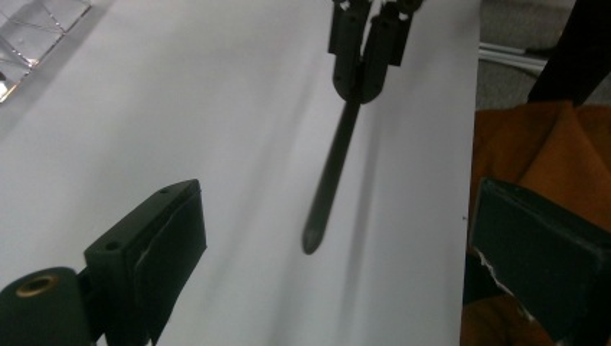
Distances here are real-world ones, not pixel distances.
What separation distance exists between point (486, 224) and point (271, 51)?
223 mm

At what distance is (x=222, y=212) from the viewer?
19.7 cm

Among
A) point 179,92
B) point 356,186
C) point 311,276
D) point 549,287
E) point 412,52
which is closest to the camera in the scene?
point 549,287

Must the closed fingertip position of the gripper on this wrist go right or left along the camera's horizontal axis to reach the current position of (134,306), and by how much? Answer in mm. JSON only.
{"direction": "left", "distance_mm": 43}

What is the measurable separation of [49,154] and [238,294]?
165 mm

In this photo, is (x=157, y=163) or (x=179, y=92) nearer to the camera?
(x=157, y=163)

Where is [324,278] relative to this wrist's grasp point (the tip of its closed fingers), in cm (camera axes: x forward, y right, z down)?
(6.6, 0.1, 5.3)

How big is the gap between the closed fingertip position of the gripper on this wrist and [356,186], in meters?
0.095

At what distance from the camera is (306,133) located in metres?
0.225

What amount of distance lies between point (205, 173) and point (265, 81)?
89 mm

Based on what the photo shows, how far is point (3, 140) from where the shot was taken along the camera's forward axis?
8.57 inches

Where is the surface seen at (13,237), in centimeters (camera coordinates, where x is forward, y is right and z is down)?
(18.8, -17.7, 3.9)

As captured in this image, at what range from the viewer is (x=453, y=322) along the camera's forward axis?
6.67 inches

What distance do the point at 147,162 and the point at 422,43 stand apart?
23.8 centimetres

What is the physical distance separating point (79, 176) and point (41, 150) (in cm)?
3.8

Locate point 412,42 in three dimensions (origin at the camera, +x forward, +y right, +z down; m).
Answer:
(0.267, 0.091, -0.112)

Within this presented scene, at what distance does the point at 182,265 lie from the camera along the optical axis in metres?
0.079

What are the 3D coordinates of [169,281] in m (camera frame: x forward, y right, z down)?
(0.073, -0.032, 0.025)

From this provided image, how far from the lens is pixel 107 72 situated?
0.810ft

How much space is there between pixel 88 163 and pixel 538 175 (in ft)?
1.095

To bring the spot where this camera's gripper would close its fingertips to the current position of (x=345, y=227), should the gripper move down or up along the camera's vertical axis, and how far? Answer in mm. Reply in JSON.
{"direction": "down", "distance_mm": 26}

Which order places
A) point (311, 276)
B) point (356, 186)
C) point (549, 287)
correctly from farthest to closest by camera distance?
1. point (356, 186)
2. point (311, 276)
3. point (549, 287)

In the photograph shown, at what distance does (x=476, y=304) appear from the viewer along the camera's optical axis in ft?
0.820

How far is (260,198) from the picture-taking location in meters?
0.202

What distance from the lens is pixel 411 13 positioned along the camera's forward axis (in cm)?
12.6

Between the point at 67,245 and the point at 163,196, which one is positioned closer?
the point at 163,196
